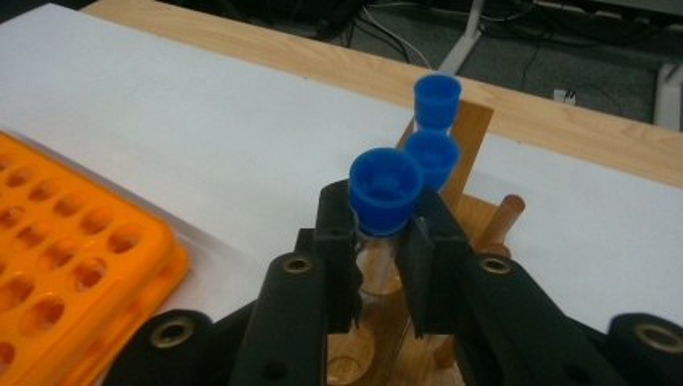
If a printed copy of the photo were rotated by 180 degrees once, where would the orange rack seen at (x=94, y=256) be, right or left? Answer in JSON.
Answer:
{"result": "right"}
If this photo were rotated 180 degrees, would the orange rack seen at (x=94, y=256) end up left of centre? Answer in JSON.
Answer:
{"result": "no"}
